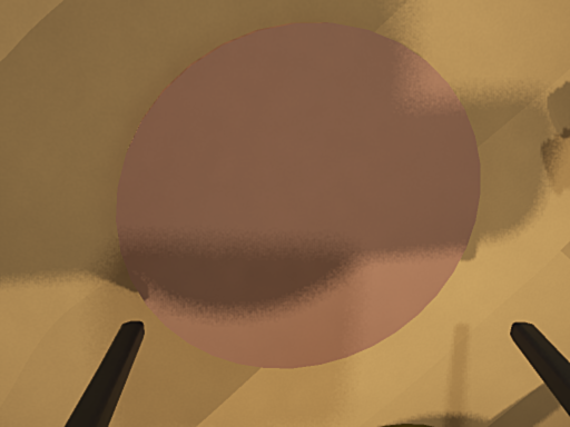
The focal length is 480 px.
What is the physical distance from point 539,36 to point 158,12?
0.10 meters

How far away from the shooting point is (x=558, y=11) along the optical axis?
12.3 centimetres

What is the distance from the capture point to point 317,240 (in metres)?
0.13

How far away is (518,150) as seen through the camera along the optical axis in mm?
137

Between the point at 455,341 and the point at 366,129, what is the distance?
0.276ft

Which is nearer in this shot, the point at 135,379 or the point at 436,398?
the point at 135,379

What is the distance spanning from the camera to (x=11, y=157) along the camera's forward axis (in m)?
0.11

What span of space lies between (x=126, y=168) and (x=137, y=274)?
0.094ft

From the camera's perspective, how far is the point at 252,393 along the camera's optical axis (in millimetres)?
153

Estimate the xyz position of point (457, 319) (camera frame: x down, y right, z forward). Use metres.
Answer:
(0.035, 0.056, 0.157)

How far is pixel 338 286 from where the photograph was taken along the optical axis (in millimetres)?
138

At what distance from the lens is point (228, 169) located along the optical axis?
0.388 ft

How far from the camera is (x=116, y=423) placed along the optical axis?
0.15 m

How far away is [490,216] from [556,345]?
0.210 feet

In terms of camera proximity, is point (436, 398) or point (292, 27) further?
point (436, 398)

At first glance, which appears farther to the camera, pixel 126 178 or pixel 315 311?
pixel 315 311

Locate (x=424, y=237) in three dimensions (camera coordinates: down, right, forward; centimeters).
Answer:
(0.7, 4.0, 13.7)

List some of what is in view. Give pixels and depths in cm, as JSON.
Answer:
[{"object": "coaster", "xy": [297, 195], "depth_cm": 12.4}]
